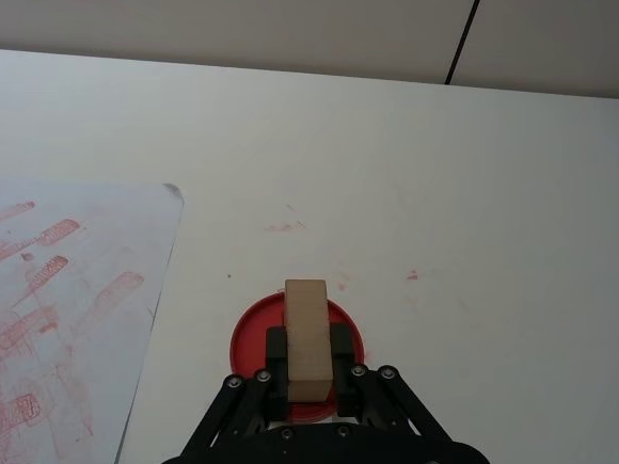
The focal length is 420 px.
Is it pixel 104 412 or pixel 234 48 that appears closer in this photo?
pixel 104 412

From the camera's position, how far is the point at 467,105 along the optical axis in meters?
0.354

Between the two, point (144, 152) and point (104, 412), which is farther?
point (144, 152)

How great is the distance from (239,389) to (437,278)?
14.6 centimetres

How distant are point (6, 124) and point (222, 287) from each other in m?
0.216

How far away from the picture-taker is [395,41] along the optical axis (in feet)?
1.154

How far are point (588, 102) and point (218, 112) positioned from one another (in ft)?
1.046

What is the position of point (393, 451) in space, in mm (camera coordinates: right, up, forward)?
(21, -54, 104)

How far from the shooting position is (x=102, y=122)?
309 millimetres

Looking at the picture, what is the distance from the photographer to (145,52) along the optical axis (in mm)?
370

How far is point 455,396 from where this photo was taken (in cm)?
20.4

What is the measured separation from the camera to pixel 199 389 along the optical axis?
197 mm

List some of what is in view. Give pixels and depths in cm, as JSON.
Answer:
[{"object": "single stamp", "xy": [306, 332], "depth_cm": 16.7}]

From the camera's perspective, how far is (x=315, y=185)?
0.287 m

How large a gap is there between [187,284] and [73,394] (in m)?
0.075

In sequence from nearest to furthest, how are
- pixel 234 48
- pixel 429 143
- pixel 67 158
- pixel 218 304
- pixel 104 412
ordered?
1. pixel 104 412
2. pixel 218 304
3. pixel 67 158
4. pixel 429 143
5. pixel 234 48

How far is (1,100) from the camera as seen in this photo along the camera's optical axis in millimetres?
316

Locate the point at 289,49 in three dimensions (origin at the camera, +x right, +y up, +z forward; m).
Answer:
(-0.017, 0.158, 0.362)
